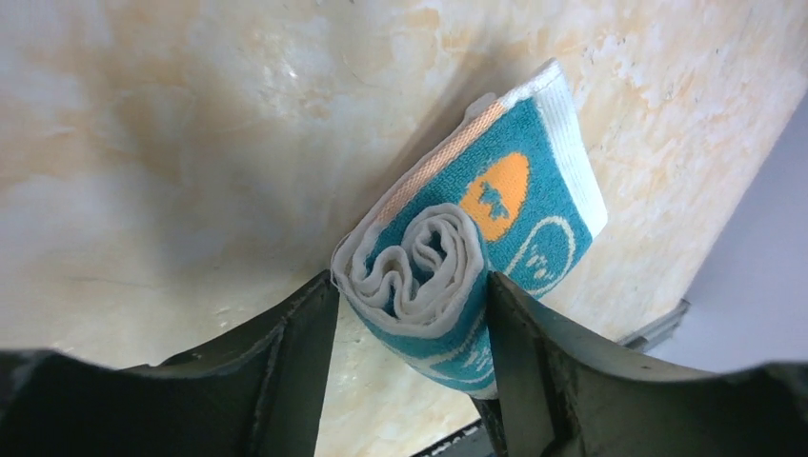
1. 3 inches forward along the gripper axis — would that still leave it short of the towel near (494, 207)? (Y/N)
N.
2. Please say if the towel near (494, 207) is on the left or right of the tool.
right
